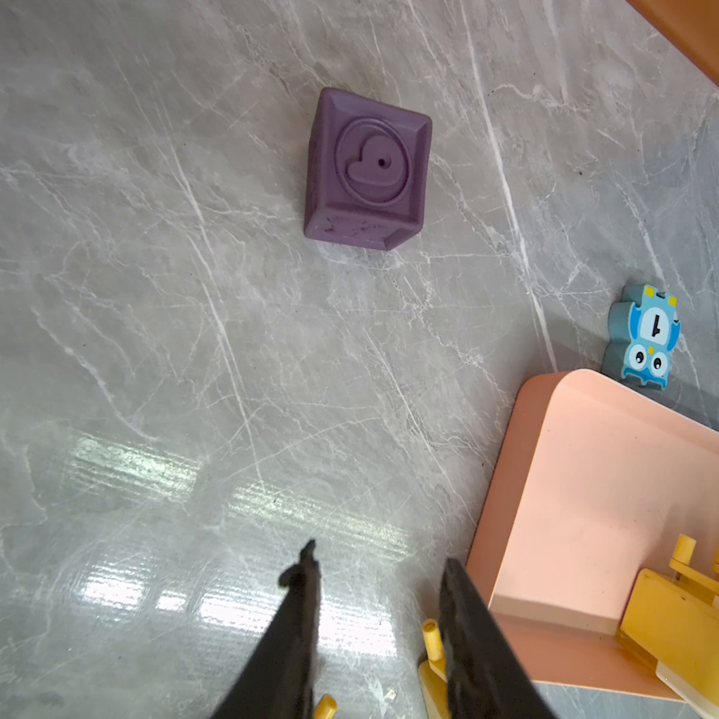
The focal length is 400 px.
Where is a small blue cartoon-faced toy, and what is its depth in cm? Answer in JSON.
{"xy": [643, 318], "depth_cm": 30.1}
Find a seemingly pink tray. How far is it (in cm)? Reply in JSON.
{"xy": [615, 475], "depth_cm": 31.9}
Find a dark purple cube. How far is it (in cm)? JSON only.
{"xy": [367, 138], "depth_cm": 19.6}
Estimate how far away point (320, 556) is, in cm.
24.9
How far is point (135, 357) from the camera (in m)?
0.214
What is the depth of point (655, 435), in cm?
33.2
